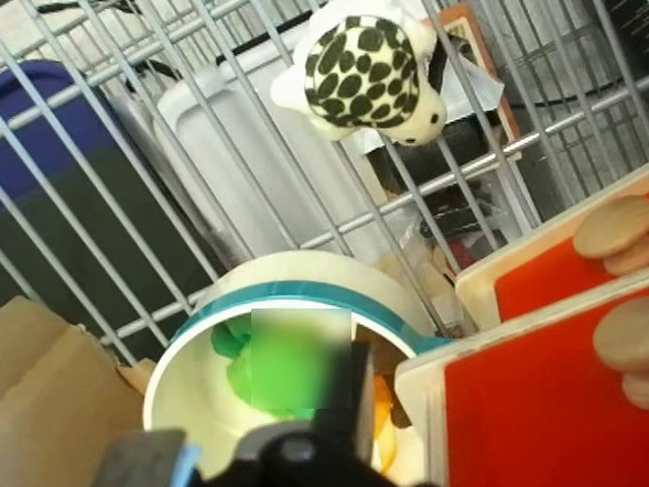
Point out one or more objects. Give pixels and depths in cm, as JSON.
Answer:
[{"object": "round wooden knob", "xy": [647, 334], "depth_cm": 17.8}, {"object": "turtle toy", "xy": [367, 69], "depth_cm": 30.4}]

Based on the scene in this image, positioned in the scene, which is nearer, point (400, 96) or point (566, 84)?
point (400, 96)

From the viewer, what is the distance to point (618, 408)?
7.35 inches

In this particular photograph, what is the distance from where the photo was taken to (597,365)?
0.204 metres

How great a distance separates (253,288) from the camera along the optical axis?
0.328 m

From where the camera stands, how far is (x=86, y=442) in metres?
0.375

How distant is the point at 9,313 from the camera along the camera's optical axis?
1.235 feet

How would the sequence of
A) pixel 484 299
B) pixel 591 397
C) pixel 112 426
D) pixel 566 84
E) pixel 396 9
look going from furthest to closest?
pixel 566 84 → pixel 112 426 → pixel 484 299 → pixel 396 9 → pixel 591 397

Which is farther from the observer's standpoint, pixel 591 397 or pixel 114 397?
pixel 114 397

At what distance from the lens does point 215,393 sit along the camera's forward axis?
14.66 inches

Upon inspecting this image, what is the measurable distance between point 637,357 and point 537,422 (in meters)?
0.034

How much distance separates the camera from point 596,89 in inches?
38.97

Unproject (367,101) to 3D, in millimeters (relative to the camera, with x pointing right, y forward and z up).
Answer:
(17, 309, 53)

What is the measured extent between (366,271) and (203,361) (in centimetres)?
8.3

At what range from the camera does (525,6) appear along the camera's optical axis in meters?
0.910

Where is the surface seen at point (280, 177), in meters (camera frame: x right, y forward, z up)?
(-0.040, 0.790, 0.062)

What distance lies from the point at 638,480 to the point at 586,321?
0.065m
